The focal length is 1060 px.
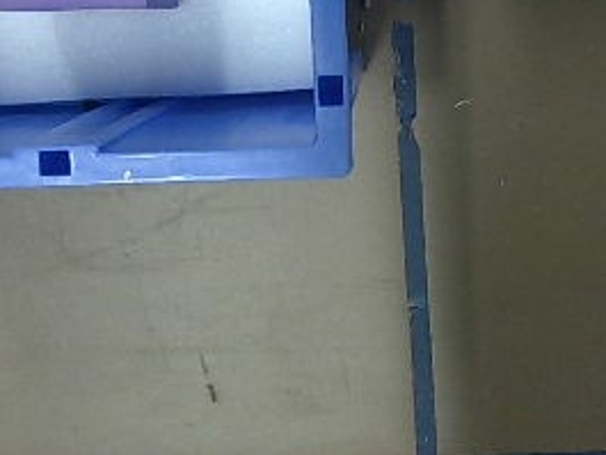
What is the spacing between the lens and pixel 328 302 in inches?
20.41

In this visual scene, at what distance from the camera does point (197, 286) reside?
1.715 feet

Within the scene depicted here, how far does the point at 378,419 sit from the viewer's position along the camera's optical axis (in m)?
0.53

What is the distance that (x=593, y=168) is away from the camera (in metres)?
0.49

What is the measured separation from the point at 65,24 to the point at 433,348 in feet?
0.75

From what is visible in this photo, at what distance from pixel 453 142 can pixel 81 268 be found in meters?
0.19

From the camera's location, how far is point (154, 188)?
0.51m

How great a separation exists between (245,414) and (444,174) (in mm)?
154

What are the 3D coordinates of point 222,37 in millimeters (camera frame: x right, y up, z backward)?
(-35, 84, -465)

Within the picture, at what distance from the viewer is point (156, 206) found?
1.692ft

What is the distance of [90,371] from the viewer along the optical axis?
1.764 feet

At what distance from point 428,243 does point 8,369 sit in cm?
21.6

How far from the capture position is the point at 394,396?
52.6 centimetres

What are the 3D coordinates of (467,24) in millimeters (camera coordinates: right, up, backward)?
(76, 94, -482)

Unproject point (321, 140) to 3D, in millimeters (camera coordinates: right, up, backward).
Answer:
(6, 30, -361)

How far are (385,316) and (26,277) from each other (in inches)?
6.91

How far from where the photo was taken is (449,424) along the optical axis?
52.6cm

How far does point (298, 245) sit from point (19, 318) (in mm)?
142
